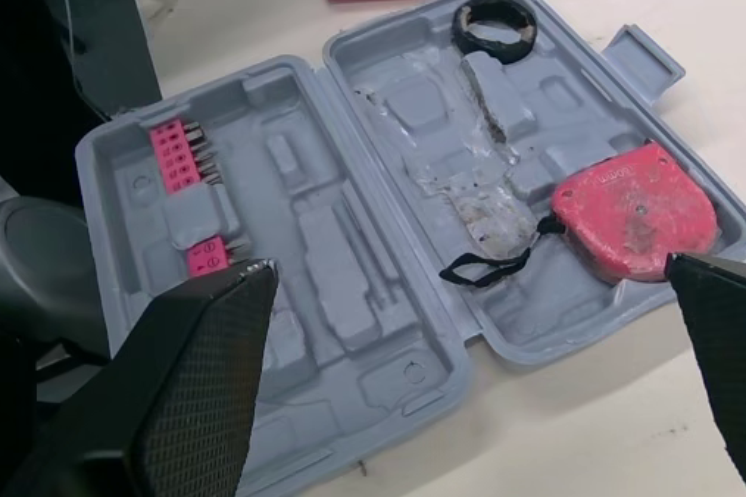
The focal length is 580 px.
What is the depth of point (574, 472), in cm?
20.1
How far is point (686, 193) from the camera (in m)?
0.239
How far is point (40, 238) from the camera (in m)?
0.342
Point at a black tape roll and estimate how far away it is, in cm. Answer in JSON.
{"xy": [496, 8], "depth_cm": 32.2}
